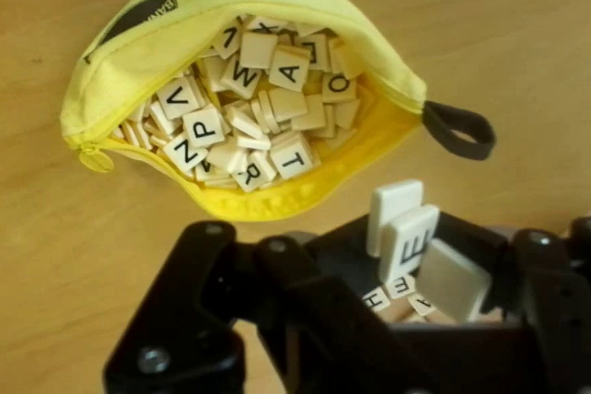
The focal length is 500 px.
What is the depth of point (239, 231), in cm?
31.7
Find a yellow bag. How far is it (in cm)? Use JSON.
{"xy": [171, 20], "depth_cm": 22.4}
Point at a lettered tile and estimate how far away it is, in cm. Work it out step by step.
Location: (409, 232)
Opposite edges: (383, 231), (423, 251)
Size in pixels = √((423 - 383)² + (251 - 231)²) = 45 px
Physical size ≈ 1.2 cm
Distance from the camera = focal length × physical size / size in pixels = 500 × 1.2 / 45 = 13.3 cm
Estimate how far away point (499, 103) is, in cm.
29.0
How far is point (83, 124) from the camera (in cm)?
24.0
